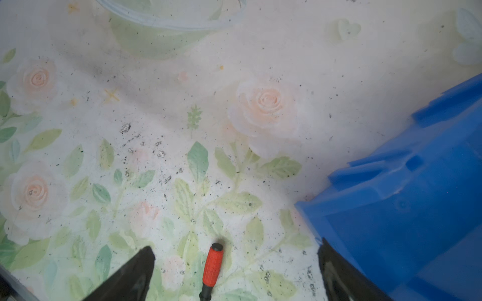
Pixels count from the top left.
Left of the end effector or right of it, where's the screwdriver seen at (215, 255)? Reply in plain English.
Relative to the gripper, the screwdriver seen at (215, 255) is on the left.
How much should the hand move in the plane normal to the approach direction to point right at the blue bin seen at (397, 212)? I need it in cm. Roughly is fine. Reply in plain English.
The alignment correction needed for the blue bin seen at (397, 212) in the gripper's frame is 20 centimeters right and 6 centimeters down.
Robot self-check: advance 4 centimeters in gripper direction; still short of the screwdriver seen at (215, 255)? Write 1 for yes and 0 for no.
1
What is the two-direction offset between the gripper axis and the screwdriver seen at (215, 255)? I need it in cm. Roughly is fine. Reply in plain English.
In the tool frame, pointing the fingers straight at the screwdriver seen at (215, 255) calls for a shift of 2 centimeters left and 10 centimeters down.
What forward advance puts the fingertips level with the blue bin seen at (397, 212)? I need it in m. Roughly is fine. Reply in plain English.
Only counting the approach direction, the blue bin seen at (397, 212) is forward of the fingertip plane by 0.09 meters.
